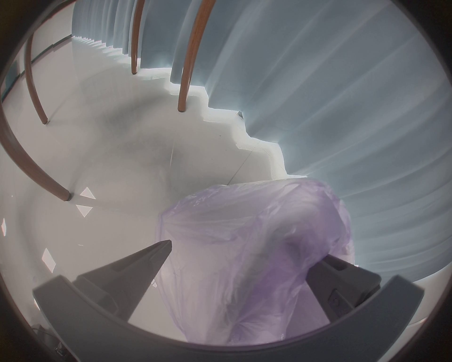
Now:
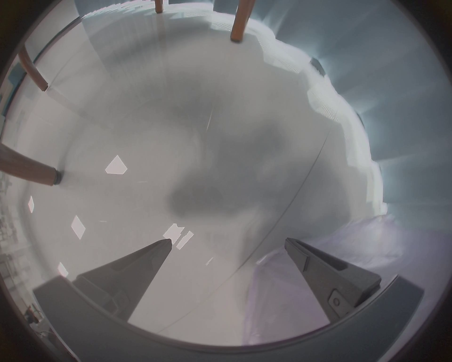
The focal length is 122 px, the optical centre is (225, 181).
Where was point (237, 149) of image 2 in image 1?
[176, 183]
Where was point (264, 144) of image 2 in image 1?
[191, 179]
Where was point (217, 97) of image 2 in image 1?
[166, 154]
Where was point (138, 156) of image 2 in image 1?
[124, 188]
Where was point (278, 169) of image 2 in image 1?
[201, 192]
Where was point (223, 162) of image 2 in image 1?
[169, 190]
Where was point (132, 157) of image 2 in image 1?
[121, 188]
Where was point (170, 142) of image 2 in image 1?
[141, 181]
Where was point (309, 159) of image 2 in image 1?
[224, 183]
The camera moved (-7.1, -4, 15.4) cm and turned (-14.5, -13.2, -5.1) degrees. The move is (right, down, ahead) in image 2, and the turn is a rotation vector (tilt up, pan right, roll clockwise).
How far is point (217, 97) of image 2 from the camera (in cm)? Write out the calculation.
Match in image 1: (166, 154)
Lens distortion: too large to triangulate
Estimated depth ≈ 16.4 cm
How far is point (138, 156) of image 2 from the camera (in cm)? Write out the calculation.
Match in image 1: (124, 188)
Lens distortion: too large to triangulate
Estimated depth ≈ 14.2 cm
